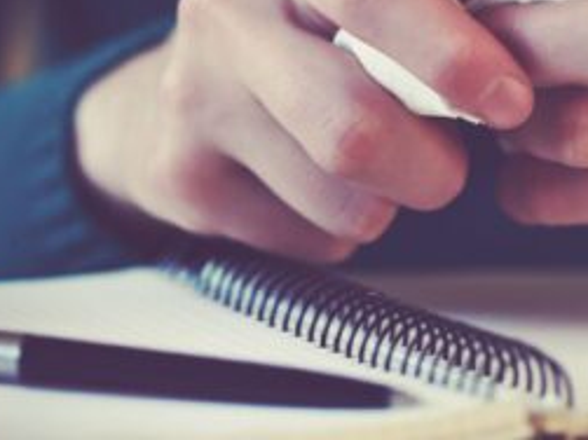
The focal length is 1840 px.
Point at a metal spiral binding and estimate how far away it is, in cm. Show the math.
Pixel: (371, 324)
Endpoints: (169, 258), (572, 394)
Apparent span = sqrt((572 - 169)^2 + (394 - 258)^2) = 425 px
True span ≈ 9.6 cm
Distance from the camera = focal length * true span / apparent span = 1840 * 9.6 / 425 = 41.6 cm
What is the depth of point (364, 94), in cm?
42.5
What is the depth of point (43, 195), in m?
0.568
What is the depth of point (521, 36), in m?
0.418
